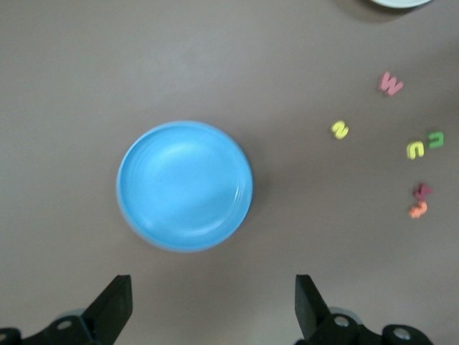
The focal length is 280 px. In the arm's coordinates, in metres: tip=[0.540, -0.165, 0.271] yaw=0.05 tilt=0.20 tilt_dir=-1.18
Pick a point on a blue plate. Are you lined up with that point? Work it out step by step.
Blue plate: at (184, 185)
Going straight down, the gripper lands at: (212, 169)
Gap right in the picture ~ -0.044 m
Gap up in the picture ~ -0.025 m
Picture right, in the arm's axes = (cos(yaw), sin(yaw)) = (cos(0.05), sin(0.05)) = (0.999, 0.050)
Picture up, in the arm's axes = (-sin(yaw), cos(yaw)) = (-0.050, 0.999)
Move = gap right * picture right + gap up * picture up = -0.044 * (0.999, 0.050) + (-0.025) * (-0.050, 0.999) = (-0.043, -0.027) m
New position = tip + move = (0.540, -0.165) + (-0.043, -0.027) = (0.497, -0.192) m
Length of the move = sqrt((-0.043)**2 + (-0.027)**2) = 0.051 m
Lined up (within 0.02 m)? 0.051 >= 0.02, so no
